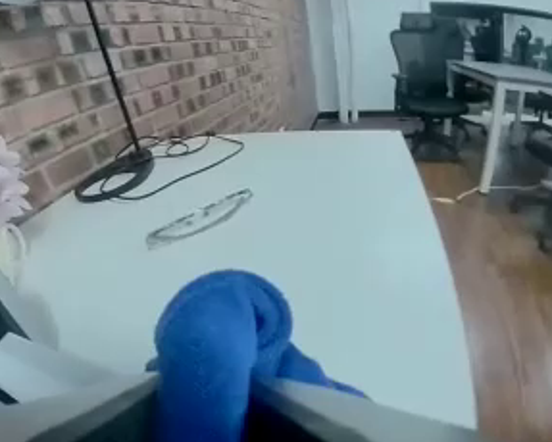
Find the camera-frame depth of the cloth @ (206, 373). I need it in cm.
Approximately 7.6 cm
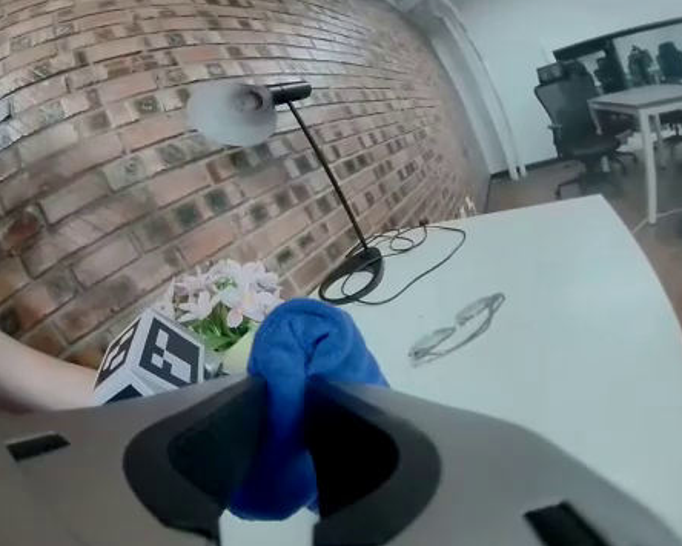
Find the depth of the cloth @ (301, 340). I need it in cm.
Approximately 10.5 cm
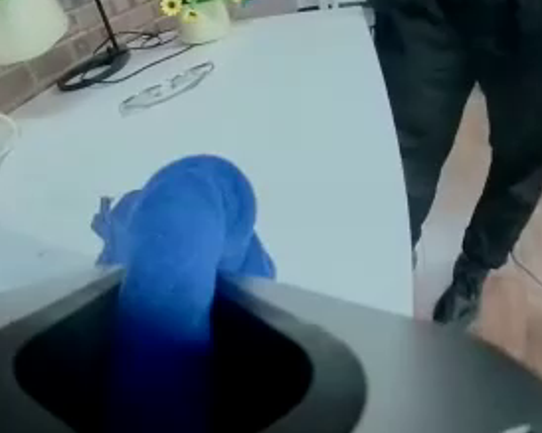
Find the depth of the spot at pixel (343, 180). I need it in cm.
Approximately 20.9 cm
